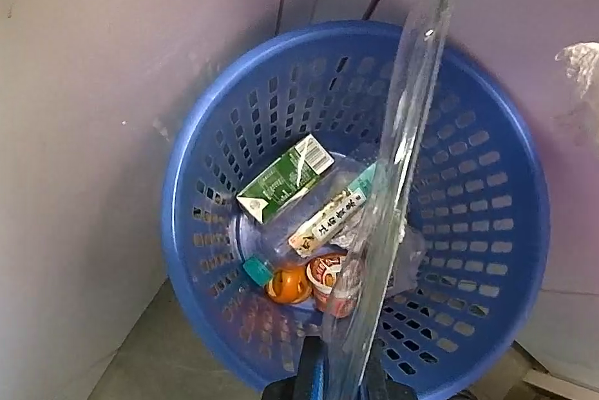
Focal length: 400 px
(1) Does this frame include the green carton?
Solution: yes
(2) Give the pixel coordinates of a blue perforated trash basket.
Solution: x=471, y=204
